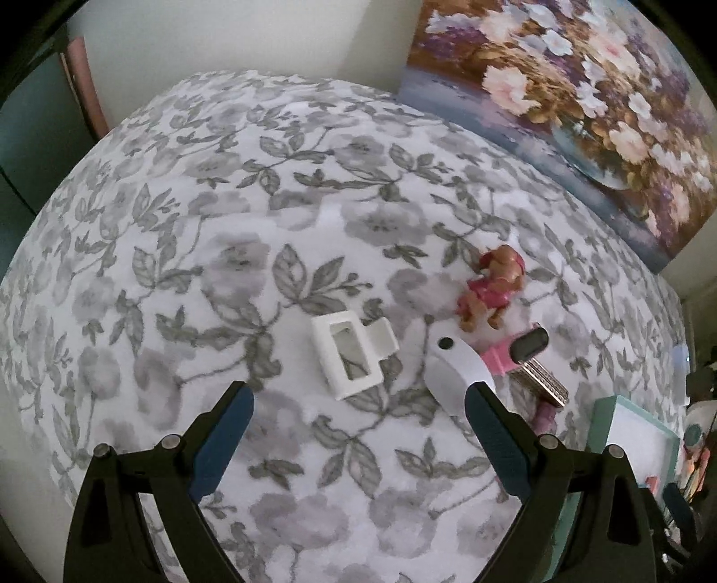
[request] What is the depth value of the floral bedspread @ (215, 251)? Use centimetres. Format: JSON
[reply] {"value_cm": 21.3}
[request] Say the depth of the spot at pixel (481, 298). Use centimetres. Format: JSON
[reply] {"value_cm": 19.8}
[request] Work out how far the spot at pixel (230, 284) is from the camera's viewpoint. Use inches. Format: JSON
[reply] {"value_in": 8.0}
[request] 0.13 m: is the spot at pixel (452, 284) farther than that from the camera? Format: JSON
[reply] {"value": true}
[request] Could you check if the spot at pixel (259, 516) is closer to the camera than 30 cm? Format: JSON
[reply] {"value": true}
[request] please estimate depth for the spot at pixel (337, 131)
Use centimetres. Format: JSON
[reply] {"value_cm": 29.3}
